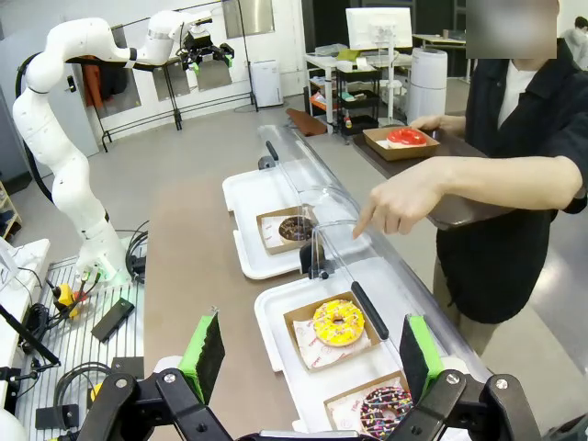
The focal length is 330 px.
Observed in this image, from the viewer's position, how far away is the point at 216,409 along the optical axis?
1.669ft

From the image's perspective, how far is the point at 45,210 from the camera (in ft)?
9.221

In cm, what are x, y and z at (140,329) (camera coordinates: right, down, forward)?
(-41.6, 27.6, 81.9)

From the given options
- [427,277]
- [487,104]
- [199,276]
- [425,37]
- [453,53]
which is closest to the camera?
[487,104]

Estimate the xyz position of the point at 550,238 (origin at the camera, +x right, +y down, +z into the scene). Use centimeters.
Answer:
(180.9, 7.5, 187.5)

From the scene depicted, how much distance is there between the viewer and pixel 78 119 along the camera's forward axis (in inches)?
135.97

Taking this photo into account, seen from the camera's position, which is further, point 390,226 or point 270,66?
point 270,66

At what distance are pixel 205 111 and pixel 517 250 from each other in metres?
4.256

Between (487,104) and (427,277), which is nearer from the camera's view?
(487,104)

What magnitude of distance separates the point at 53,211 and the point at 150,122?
6.129 feet

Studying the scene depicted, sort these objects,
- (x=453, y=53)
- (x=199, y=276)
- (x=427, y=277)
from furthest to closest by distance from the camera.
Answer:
(x=453, y=53) → (x=427, y=277) → (x=199, y=276)

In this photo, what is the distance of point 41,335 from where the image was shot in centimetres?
75.8

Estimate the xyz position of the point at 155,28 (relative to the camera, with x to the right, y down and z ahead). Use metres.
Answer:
(-0.399, -0.575, 0.796)

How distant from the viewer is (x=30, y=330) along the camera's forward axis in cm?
76.2

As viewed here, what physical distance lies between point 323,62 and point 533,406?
297.9 centimetres

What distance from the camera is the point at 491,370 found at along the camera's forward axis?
1.299 metres

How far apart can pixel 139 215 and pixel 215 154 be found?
3.371ft

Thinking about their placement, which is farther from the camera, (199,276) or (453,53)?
(453,53)

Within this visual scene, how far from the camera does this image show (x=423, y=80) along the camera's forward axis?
2.789 metres

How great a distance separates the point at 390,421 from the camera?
431 mm

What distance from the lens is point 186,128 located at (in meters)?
3.912

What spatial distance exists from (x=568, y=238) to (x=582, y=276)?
367mm

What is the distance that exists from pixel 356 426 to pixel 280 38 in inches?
171.96
